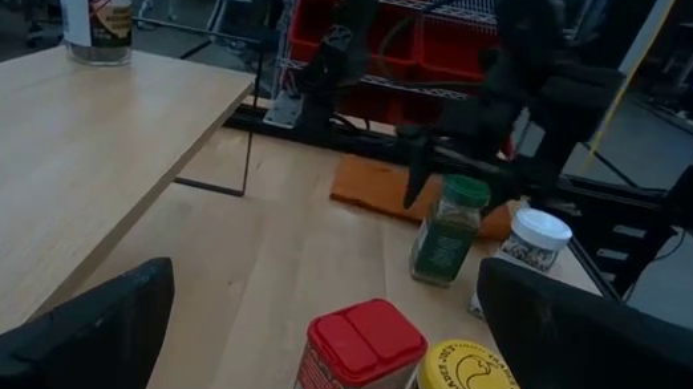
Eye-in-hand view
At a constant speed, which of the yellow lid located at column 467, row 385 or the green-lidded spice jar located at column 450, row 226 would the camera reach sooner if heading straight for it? the yellow lid
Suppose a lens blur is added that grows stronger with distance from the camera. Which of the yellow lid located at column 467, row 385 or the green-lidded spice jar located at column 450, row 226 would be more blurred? the green-lidded spice jar
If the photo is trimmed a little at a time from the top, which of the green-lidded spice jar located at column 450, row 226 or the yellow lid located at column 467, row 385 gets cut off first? the green-lidded spice jar
